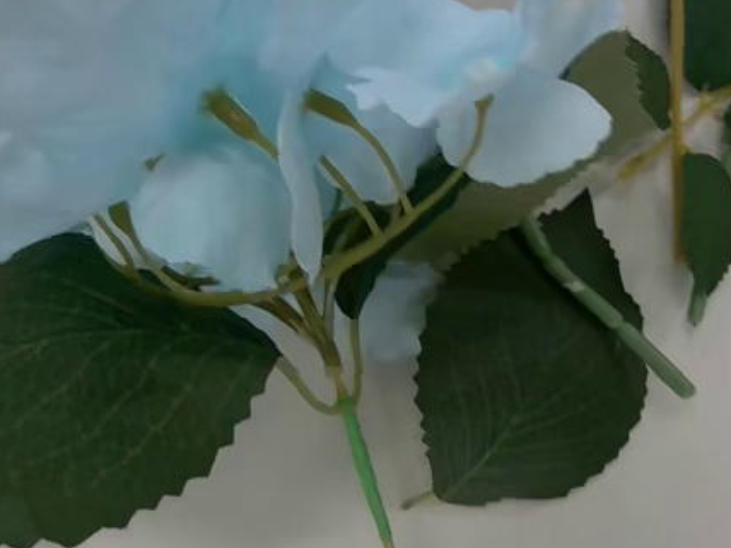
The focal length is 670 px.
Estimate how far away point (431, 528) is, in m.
0.229
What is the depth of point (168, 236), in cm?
10.2
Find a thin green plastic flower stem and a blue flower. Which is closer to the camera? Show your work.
Thin green plastic flower stem: at (533, 234), depth ~ 21.4 cm
Blue flower: at (414, 50), depth ~ 11.3 cm
Depths: 11.3 < 21.4
Closer: blue flower
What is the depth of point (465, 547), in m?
0.232
